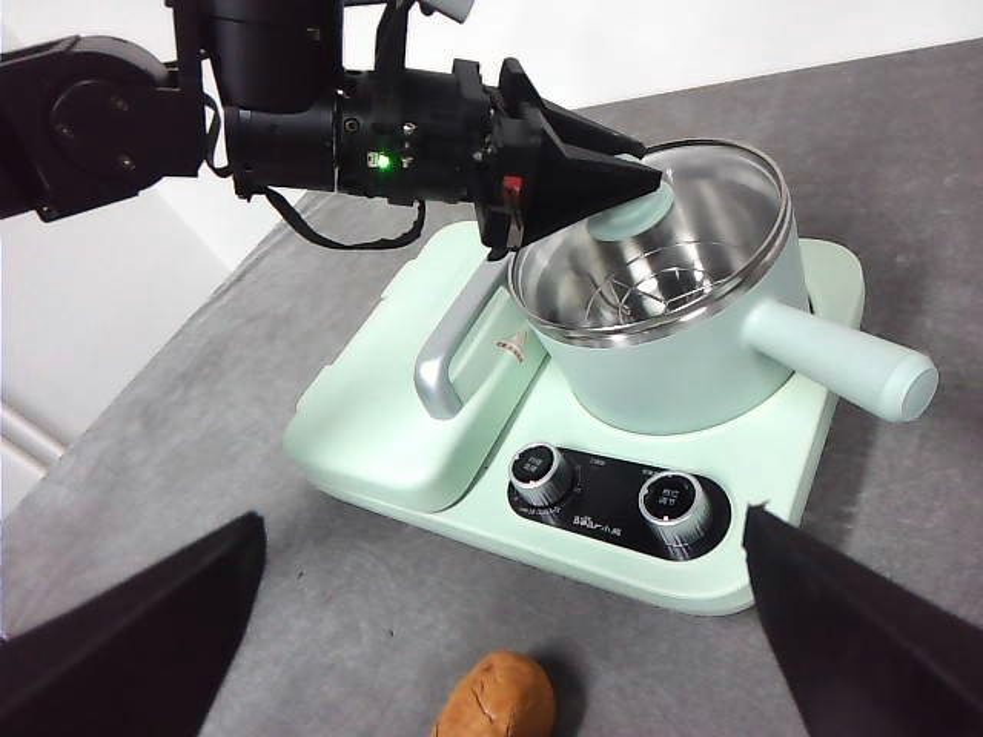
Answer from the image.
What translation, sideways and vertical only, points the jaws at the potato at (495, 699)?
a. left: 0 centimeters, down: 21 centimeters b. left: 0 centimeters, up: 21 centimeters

a. left: 0 centimeters, down: 21 centimeters

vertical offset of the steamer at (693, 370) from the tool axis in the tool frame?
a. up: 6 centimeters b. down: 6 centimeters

b. down: 6 centimeters

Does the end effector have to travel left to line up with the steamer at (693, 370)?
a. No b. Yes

a. No

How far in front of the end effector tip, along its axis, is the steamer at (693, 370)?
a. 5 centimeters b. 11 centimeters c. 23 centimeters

c. 23 centimeters

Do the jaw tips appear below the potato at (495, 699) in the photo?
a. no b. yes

a. no

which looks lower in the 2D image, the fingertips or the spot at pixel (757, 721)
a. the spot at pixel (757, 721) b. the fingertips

a. the spot at pixel (757, 721)

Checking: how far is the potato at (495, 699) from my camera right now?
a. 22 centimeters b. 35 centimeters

b. 35 centimeters

